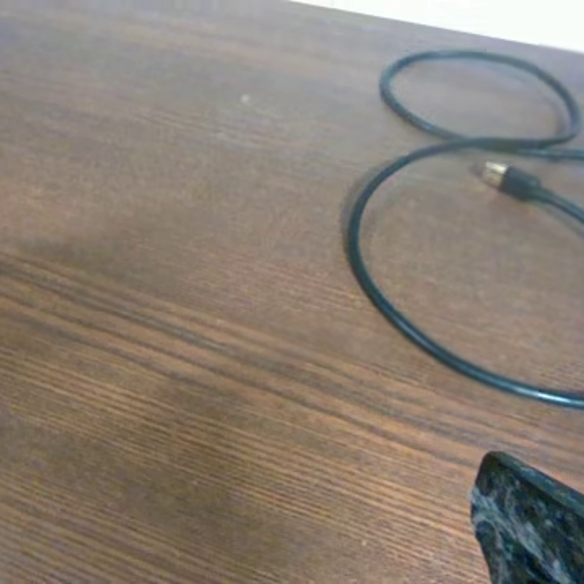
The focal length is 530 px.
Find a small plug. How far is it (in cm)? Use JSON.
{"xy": [513, 180], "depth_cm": 31.1}
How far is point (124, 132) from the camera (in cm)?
33.7
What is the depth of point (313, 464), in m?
0.20
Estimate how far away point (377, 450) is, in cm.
20.4
